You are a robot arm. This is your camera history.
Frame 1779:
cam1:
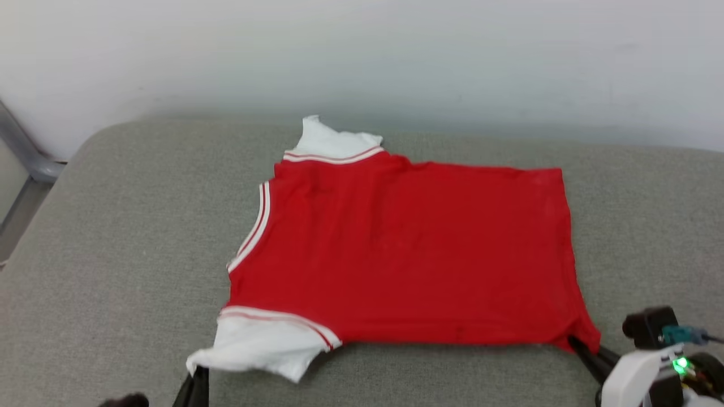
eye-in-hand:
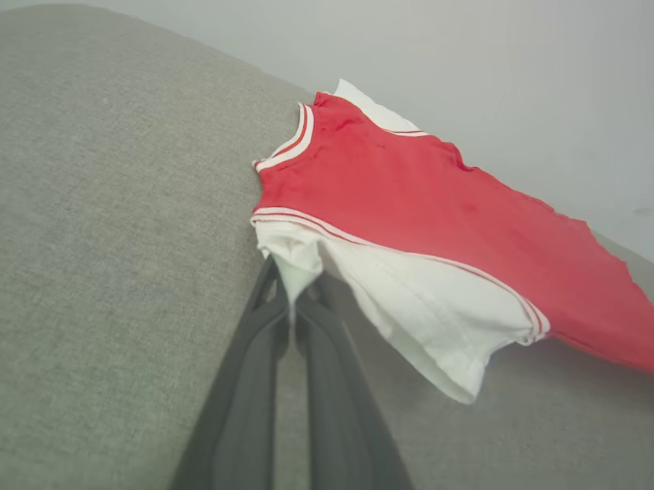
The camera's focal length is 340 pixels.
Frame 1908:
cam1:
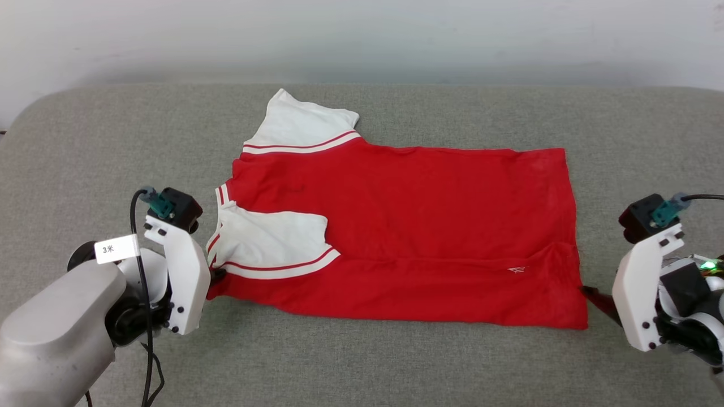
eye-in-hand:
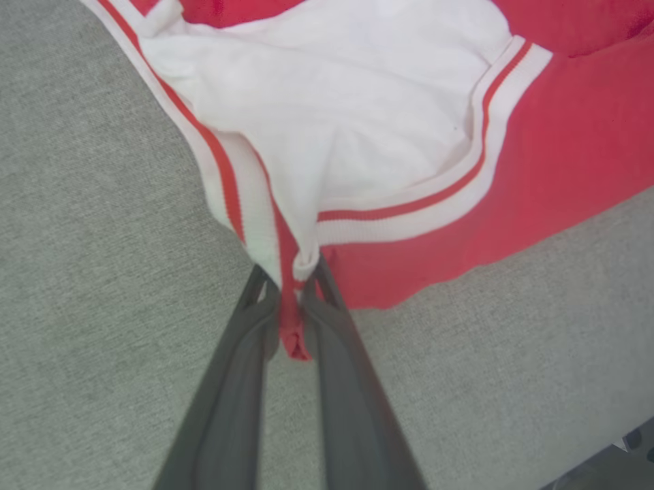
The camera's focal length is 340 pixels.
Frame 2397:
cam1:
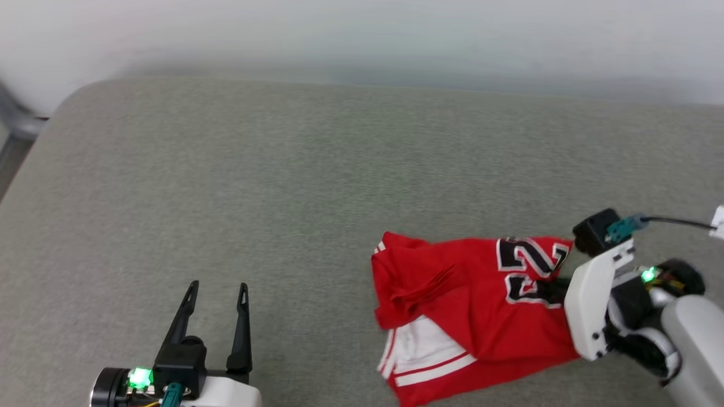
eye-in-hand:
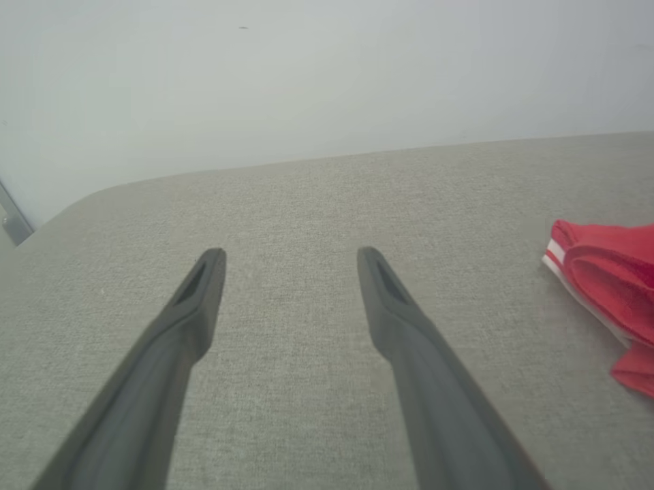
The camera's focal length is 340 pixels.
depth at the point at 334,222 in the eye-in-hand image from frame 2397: 0.305 m
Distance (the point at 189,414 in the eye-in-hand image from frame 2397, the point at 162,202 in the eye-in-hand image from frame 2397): 0.283 m
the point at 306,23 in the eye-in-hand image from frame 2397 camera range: 0.513 m
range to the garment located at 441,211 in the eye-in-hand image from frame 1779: 0.294 m
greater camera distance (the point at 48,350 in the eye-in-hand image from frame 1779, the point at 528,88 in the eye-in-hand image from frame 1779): The point at 528,88 in the eye-in-hand image from frame 1779
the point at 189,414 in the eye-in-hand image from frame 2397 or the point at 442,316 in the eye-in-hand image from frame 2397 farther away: The point at 442,316 in the eye-in-hand image from frame 2397
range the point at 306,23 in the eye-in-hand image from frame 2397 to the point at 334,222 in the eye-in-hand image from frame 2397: 0.395 m
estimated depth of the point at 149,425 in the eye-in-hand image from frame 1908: 0.136 m
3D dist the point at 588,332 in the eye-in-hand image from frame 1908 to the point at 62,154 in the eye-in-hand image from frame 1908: 0.262 m
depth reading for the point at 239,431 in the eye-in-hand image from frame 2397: 0.174 m
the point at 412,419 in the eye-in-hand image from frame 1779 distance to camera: 0.184 m
